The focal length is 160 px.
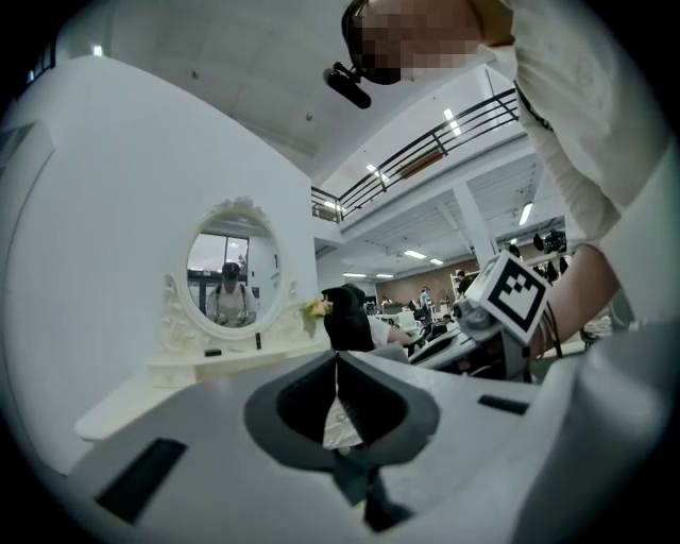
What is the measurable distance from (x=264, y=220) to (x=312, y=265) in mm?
402

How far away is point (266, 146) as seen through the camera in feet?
3.317

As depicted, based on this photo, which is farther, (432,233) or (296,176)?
(432,233)

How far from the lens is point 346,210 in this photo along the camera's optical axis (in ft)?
12.886

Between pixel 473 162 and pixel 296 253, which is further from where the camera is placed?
pixel 473 162

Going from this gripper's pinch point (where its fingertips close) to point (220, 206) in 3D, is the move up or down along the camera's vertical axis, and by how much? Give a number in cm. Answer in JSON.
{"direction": "up", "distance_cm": 38.6}

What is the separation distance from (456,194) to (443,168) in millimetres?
461

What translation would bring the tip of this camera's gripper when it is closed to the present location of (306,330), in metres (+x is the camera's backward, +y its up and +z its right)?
(-0.734, -0.274, -0.193)

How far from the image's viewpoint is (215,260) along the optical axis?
0.649m

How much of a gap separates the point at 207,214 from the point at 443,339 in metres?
0.979

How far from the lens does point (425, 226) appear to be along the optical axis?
3.599 metres

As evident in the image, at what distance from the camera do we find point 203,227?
621mm

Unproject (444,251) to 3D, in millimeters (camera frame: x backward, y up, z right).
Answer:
(-5002, 720, 3655)

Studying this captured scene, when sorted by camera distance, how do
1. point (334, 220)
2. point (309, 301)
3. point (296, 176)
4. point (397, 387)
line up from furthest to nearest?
point (334, 220) > point (296, 176) > point (309, 301) > point (397, 387)

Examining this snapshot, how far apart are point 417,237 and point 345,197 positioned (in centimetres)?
222.4

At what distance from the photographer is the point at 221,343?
0.550 m

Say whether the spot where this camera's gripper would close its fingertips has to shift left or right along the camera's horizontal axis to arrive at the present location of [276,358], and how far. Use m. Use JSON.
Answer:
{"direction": "left", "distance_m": 0.283}

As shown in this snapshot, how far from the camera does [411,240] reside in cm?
433.3

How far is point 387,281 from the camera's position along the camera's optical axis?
5513 millimetres

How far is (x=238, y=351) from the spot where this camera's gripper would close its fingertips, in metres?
0.703

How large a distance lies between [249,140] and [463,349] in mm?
1538

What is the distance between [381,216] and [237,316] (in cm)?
289.1

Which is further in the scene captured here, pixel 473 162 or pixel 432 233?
pixel 432 233

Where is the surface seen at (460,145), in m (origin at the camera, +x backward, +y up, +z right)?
(-1.937, 2.199, 2.083)

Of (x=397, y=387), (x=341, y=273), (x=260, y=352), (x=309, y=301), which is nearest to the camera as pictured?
(x=397, y=387)

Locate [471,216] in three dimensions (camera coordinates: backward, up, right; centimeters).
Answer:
(-174.7, 75.4, 177.3)

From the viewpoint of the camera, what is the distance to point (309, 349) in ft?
2.396
